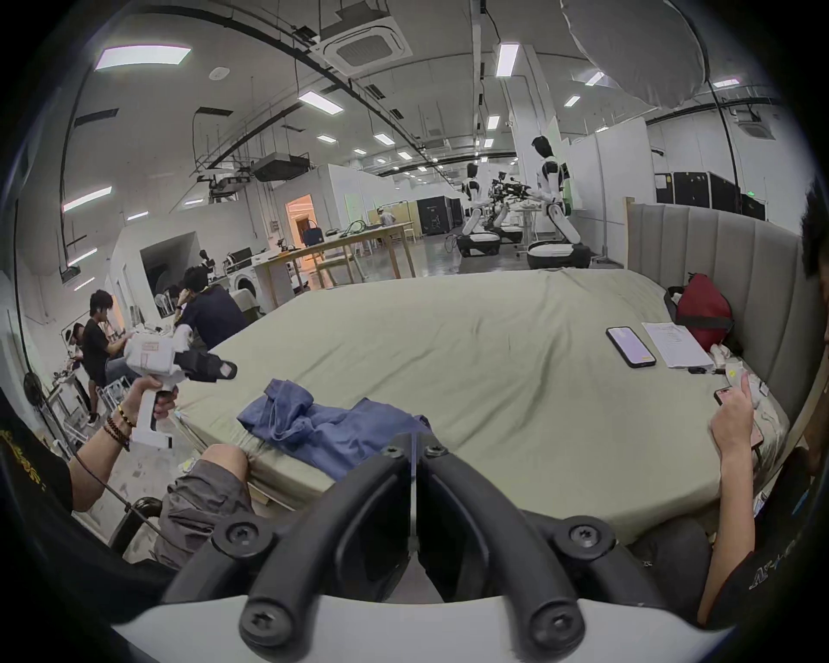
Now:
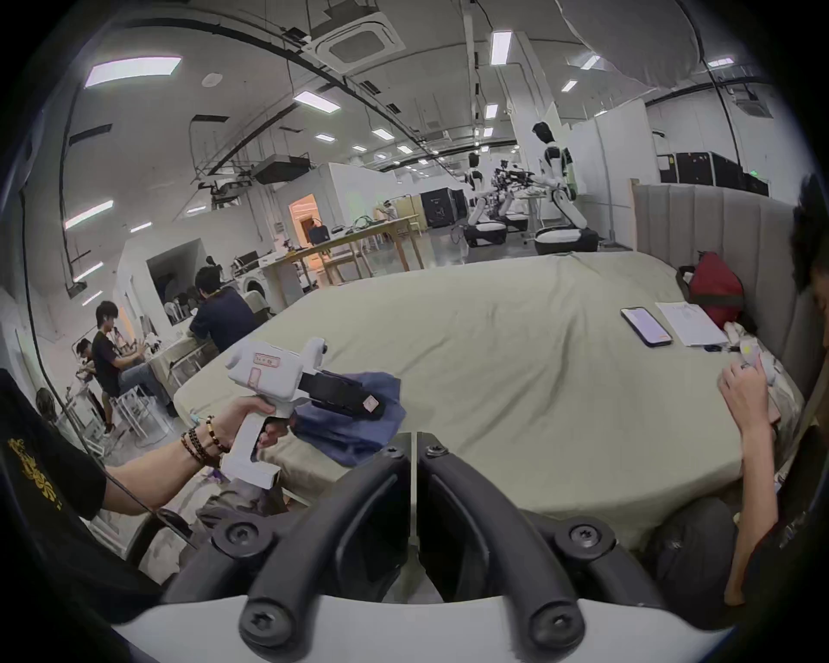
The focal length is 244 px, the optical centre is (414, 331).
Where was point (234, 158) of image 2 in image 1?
[235, 153]
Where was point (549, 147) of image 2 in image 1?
[547, 162]
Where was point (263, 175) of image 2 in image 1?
[262, 172]
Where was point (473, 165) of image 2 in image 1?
[471, 175]
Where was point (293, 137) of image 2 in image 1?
[295, 136]
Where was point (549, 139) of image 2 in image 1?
[548, 153]
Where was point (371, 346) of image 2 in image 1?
[356, 353]
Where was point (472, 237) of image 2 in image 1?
[465, 247]
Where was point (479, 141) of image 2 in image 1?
[478, 152]
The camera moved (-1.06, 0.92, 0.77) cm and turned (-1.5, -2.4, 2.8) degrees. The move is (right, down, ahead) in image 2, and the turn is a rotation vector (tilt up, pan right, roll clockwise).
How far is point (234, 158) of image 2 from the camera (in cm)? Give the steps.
Match in image 1: (235, 153)
Lens distortion: too large to triangulate
Estimated depth ≈ 468.8 cm
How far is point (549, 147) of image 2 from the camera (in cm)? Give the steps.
Match in image 1: (547, 162)
Lens distortion: too large to triangulate
Estimated depth ≈ 168.8 cm
